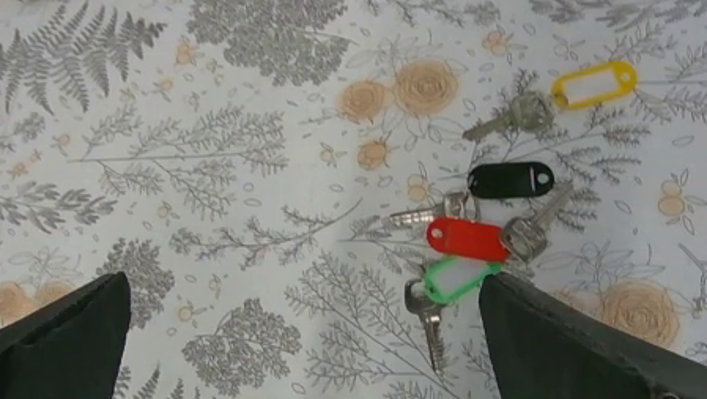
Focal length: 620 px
<question>To hide the red key near (463, 238), which half of the photo should you cover, the right or left?</question>
<answer>right</answer>
<question>If the gripper must move toward the silver key near (521, 235), should it shift left or right in this view?</question>
<answer>right</answer>
<question>A scan reads the image's pixels row by row starting from the bottom. Which does it reach first, the red key near (463, 238) or the black tag near (529, 177)?</question>
<answer>the red key</answer>
